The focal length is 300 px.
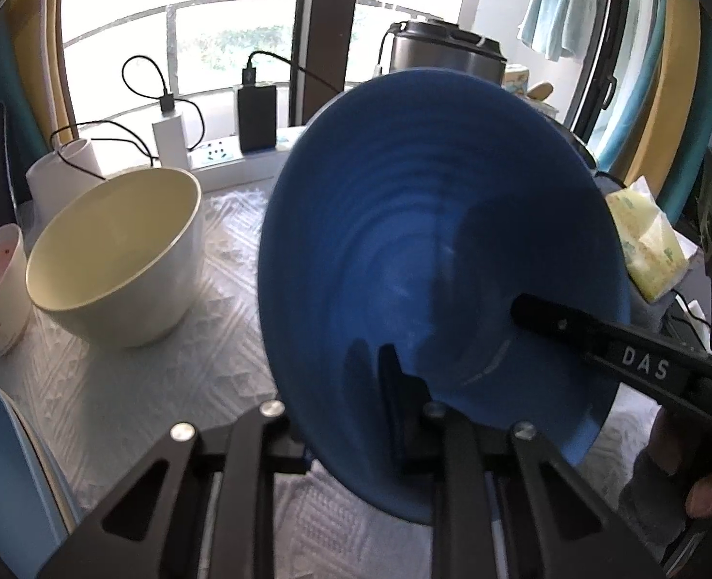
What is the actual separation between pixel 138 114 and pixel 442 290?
193.9 cm

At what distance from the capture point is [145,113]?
1.167 meters

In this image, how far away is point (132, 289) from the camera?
0.314 ft

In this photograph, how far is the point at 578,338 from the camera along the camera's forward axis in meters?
0.097

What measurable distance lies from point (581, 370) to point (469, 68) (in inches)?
7.48

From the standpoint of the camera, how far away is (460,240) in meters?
0.169

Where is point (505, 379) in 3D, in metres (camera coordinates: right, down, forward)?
(0.081, 0.049, 0.141)

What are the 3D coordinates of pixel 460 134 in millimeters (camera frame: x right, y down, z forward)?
(52, -75, 126)

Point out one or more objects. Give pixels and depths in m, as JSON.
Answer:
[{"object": "dark blue ribbed bowl", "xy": [425, 238], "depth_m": 0.167}, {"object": "cream bowl", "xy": [115, 258], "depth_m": 0.160}]

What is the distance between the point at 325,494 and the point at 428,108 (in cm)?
17.6

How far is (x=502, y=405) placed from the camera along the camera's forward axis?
5.19 inches

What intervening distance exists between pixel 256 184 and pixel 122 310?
0.630ft

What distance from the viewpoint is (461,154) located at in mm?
137

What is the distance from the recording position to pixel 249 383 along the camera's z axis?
0.141 m

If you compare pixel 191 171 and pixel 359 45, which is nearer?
pixel 191 171

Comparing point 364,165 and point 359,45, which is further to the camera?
point 359,45

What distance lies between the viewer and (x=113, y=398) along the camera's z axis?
0.381 feet

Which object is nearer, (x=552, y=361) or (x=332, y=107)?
(x=332, y=107)
